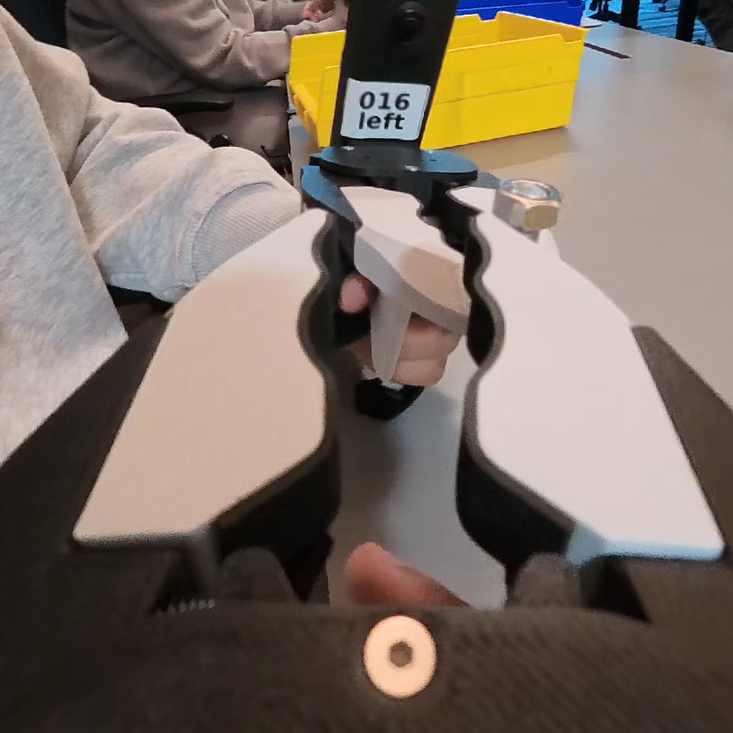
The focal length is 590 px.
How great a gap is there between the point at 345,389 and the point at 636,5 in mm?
1748

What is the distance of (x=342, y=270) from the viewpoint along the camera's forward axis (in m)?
0.198

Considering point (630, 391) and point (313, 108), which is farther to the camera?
point (313, 108)

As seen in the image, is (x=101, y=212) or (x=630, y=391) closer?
(x=630, y=391)

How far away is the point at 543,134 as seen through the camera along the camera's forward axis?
23.93 inches

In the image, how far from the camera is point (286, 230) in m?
0.116

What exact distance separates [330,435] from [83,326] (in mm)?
263

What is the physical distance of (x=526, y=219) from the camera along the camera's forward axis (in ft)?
0.445

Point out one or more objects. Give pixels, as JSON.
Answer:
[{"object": "blue bin", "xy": [525, 6]}]

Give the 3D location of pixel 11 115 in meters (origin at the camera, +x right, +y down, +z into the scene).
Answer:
(-0.160, -0.115, 0.258)

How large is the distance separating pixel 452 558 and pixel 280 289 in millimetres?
169

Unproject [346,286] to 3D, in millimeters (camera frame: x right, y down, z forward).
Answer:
(-6, -29, 202)

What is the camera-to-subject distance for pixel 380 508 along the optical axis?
260 millimetres

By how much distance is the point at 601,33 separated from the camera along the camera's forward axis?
3.498 ft

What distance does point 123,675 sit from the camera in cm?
5.6

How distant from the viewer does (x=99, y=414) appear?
8.2 centimetres

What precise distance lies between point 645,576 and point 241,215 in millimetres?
301
